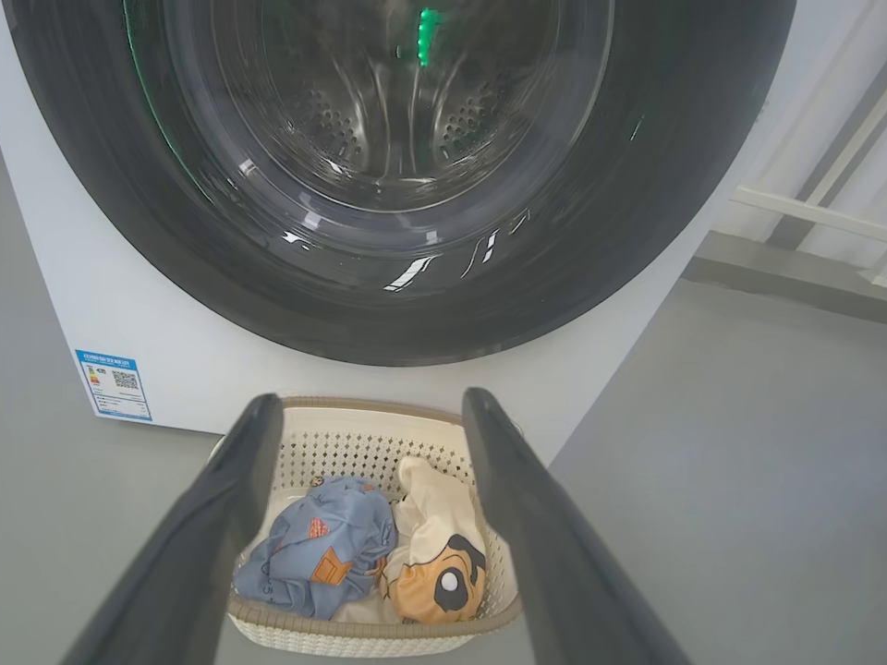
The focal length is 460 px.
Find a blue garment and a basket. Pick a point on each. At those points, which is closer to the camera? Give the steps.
Blue garment: pixel (309, 571), depth ≈ 41.1 cm
Basket: pixel (351, 437), depth ≈ 52.9 cm
Comparison: 41.1 < 52.9
Closer to the camera: blue garment
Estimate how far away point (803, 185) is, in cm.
115.5
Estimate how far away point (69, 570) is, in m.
0.443
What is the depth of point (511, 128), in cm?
36.2
